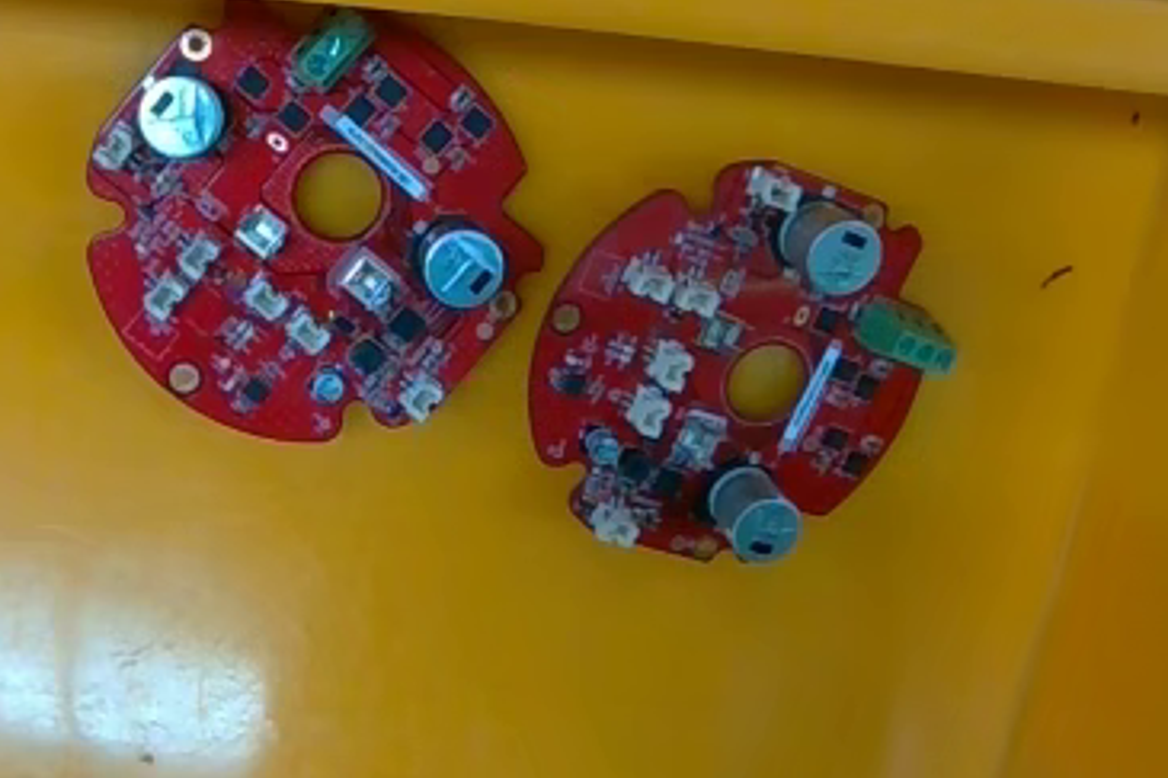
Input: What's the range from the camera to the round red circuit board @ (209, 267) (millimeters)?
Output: 260 mm
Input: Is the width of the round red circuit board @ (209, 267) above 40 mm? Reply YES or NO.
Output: YES
